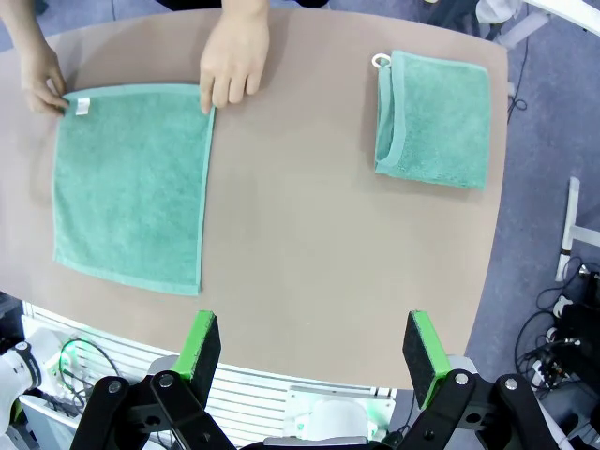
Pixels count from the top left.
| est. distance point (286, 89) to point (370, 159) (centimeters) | 16.3 |
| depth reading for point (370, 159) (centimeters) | 47.8 |
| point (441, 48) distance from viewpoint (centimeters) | 44.1 |
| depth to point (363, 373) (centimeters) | 53.0 |
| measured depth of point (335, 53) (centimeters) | 46.0 |
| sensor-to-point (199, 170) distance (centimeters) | 50.4 |
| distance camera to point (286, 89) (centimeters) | 47.5 |
